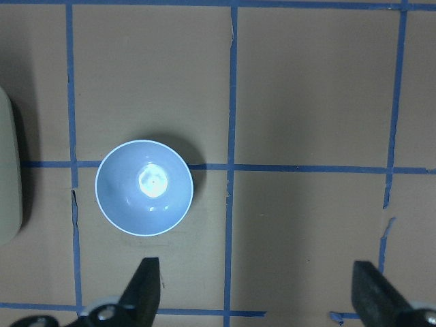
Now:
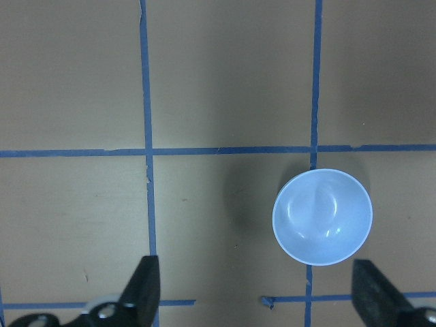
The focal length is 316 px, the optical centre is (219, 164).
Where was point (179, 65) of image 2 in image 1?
[265, 86]
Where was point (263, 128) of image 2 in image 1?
[341, 148]
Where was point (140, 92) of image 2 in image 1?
[226, 110]
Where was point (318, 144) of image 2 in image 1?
[394, 165]
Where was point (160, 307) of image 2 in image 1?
[231, 317]
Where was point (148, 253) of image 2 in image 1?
[223, 263]
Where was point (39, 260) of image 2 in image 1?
[120, 266]
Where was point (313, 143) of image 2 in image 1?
[389, 164]
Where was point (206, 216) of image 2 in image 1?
[281, 231]
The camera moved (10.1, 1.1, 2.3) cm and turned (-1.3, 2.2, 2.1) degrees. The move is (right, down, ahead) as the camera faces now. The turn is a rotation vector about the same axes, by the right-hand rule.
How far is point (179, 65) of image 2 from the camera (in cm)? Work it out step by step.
Same point in image 1: (265, 86)
Lens distortion: small
With the camera's turn undone = (265, 86) rotated by (1.3, -2.2, -2.1) degrees = (250, 77)
Disparity in x = 250 - 179 = 71 px
Pixels from centre = 250 - 219 = 31 px
Depth = (focal length * move right - pixels from centre * move ahead) / disparity = (316 * 10.1 - 31 * 2.3) / 71 = (3191.6 - 71.3) / 71 = 3120.3 / 71 = 43.9 cm
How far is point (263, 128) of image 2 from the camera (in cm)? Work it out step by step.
Same point in image 1: (341, 148)
Lens distortion: small
With the camera's turn undone = (341, 148) rotated by (1.3, -2.2, -2.1) degrees = (327, 137)
Disparity in x = 327 - 263 = 64 px
Pixels from centre = 327 - 219 = 108 px
Depth = (focal length * move right - pixels from centre * move ahead) / disparity = (316 * 10.1 - 108 * 2.3) / 64 = (3191.6 - 248.4) / 64 = 2943.2 / 64 = 46.0 cm
